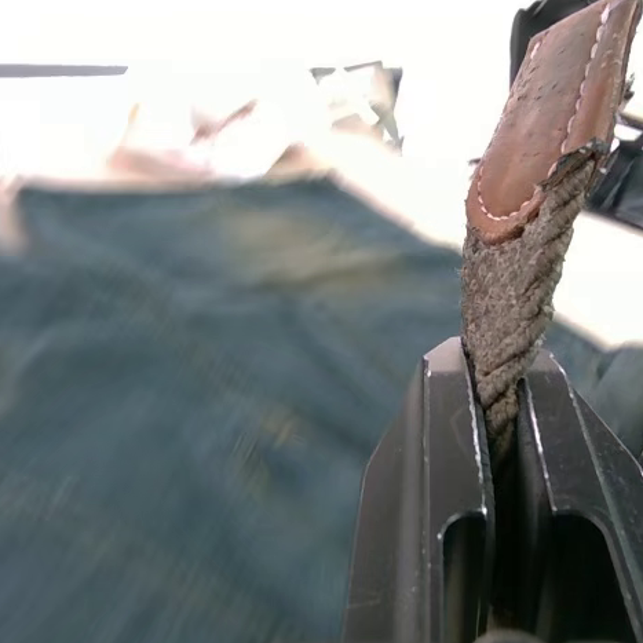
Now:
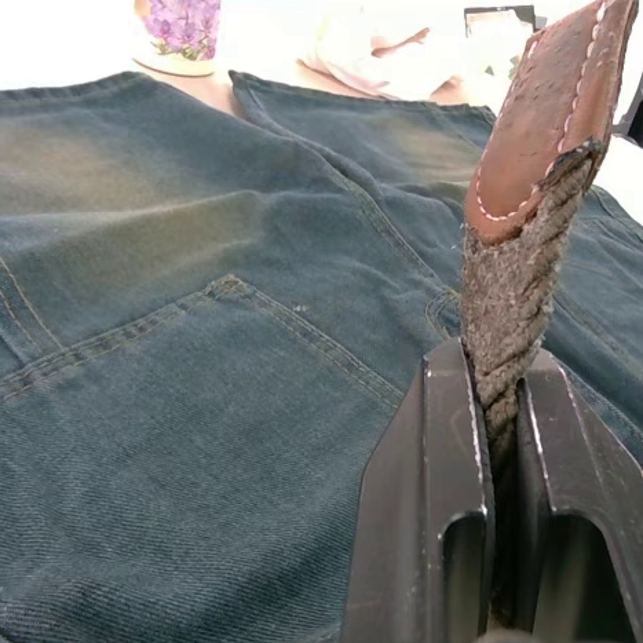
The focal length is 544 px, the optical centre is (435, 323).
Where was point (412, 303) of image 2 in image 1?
[219, 441]
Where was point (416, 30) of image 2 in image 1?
[241, 104]
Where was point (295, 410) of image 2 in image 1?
out of view
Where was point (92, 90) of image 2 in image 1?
out of view
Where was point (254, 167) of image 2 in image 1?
[23, 303]
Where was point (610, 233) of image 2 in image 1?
hidden
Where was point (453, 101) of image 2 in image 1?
[295, 170]
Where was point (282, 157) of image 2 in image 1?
[61, 285]
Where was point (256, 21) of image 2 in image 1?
[64, 115]
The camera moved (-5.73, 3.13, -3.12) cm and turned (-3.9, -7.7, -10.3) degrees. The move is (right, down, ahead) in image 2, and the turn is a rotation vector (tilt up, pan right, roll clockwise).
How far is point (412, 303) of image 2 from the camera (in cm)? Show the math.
Match in image 1: (219, 441)
Lens distortion: small
Without the rotation = (219, 441) rotated by (3.9, 7.7, 10.3) degrees = (288, 367)
Parallax in x = 288 - 412 = -124 px
Pixels from centre = 288 - 435 = -147 px
Depth = (focal length * move right - pixels from centre * move ahead) / parallax = (544 * (-5.73) - (-147) * (-3.12)) / (-124) = (-3117.12 - 458.64) / (-124) = -3575.76 / (-124) = 28.8 cm
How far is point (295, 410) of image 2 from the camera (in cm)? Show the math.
Match in image 1: out of view, so can't triangulate
Estimated depth: about 21.6 cm
